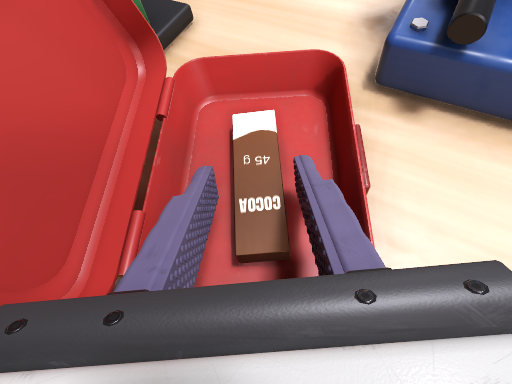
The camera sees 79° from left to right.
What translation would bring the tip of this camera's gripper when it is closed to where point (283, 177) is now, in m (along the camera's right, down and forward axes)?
(0.022, -0.002, 0.033)

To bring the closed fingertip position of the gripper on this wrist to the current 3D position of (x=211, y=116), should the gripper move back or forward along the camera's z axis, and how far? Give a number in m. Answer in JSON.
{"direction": "forward", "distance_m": 0.072}

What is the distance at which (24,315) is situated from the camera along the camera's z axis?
0.255 feet

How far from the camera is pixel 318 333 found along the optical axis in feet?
0.205

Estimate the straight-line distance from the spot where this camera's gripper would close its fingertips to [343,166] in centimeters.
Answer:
6.7

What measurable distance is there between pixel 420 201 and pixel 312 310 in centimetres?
19.0

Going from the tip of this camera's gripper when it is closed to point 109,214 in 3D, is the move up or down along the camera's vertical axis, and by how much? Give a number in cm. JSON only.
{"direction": "down", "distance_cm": 2.4}

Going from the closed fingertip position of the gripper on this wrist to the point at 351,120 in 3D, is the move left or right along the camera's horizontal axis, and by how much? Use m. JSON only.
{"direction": "right", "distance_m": 0.066}

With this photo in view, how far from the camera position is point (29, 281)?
15.4 centimetres

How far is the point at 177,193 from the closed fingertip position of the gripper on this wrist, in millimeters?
68

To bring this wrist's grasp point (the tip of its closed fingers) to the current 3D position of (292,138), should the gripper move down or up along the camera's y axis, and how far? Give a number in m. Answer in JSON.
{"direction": "up", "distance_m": 0.035}

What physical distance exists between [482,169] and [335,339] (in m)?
0.233

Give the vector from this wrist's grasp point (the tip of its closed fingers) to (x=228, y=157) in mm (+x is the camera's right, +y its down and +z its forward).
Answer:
(-22, -19, 48)

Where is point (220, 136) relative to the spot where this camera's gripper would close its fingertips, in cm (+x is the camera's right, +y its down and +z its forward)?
(-3.0, -3.8, 5.9)

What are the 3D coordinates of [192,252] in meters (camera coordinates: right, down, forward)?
(-0.027, 0.026, 0.133)

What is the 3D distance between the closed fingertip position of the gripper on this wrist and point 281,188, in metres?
0.021

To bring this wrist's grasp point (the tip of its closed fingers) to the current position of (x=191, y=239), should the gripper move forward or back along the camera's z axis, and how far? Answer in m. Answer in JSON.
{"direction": "back", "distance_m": 0.074}

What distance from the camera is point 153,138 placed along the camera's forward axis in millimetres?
280

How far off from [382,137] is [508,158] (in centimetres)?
9.1

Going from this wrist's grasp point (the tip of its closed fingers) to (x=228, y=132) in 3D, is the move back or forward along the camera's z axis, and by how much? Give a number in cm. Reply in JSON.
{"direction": "forward", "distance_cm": 6.1}
